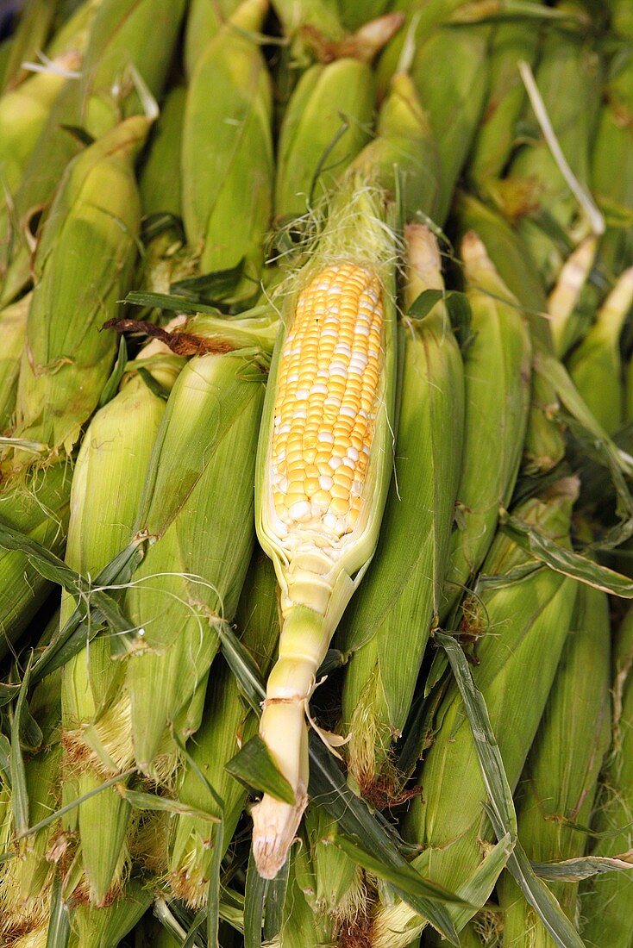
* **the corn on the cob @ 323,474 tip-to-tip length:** 0.280 meters
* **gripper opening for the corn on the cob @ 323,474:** 0.052 meters
